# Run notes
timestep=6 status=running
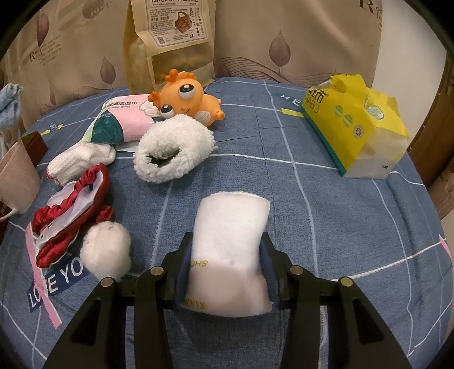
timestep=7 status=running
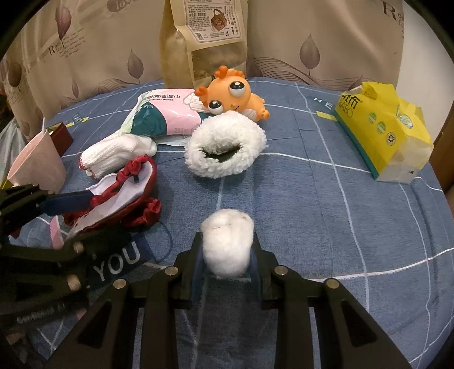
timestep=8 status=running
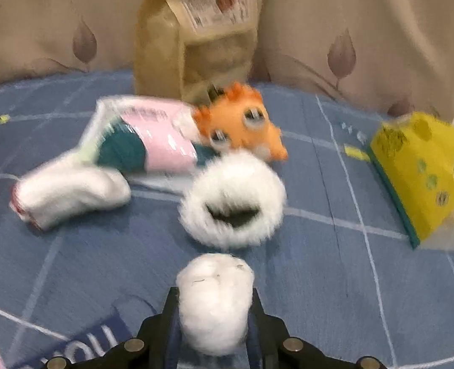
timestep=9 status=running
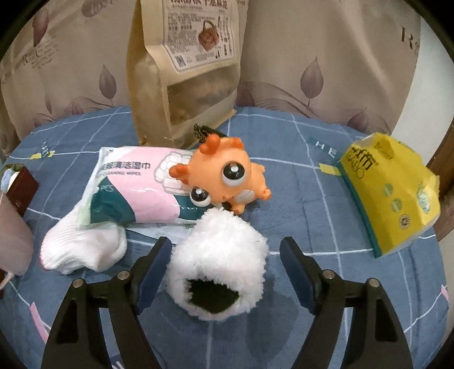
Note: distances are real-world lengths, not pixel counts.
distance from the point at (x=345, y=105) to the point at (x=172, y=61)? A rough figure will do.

about 36 cm

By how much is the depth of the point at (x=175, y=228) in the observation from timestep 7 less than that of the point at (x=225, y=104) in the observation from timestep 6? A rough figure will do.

12 cm

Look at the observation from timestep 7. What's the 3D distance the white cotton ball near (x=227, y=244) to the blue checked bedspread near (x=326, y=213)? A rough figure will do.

about 10 cm

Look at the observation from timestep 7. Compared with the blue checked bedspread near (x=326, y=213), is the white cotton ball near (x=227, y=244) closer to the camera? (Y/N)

Y

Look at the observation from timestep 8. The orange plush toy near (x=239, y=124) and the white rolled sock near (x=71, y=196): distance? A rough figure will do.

about 13 cm

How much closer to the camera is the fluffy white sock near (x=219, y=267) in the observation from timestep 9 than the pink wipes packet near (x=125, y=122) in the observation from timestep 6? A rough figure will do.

7 cm

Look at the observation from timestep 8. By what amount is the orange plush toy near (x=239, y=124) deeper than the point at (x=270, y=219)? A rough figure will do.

about 4 cm

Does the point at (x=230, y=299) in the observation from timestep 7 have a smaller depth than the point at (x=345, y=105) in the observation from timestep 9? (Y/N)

Y

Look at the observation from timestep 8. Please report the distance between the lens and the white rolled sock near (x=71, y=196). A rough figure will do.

about 15 cm

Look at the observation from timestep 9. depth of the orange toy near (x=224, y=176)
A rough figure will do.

about 11 cm

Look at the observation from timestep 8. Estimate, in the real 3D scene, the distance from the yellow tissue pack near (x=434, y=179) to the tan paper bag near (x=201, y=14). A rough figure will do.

about 28 cm

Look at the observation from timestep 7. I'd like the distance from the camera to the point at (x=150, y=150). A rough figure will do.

about 17 cm

